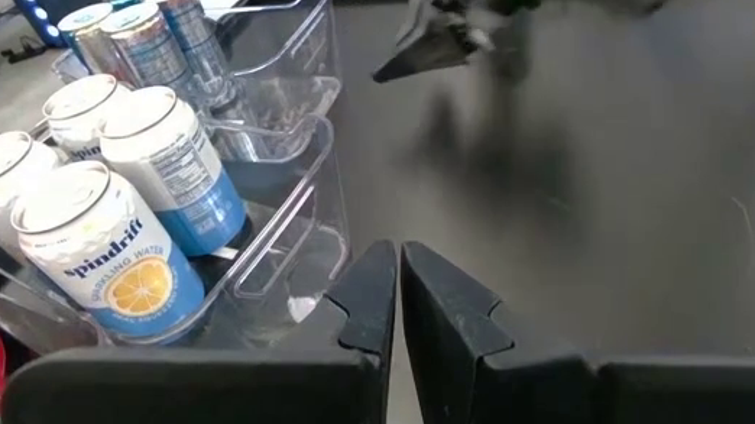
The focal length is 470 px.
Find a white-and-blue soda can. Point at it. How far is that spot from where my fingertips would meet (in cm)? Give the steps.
Where the fingertips would meet: at (398, 265), depth: about 11.0 cm
White-and-blue soda can: at (158, 151), depth: about 29.9 cm
Forward = object depth - fingertip depth = 29.9 - 11.0 = 18.9 cm
Right of the fingertips: about -13.6 cm
Down from the fingertips: about -4.0 cm
Straight-line distance = sqrt(forward^2 + right^2 + down^2) = sqrt(18.9^2 + (-13.6)^2 + (-4.0)^2) = 23.6 cm
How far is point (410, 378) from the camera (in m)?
0.272
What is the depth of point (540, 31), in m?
0.516
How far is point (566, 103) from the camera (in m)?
0.423
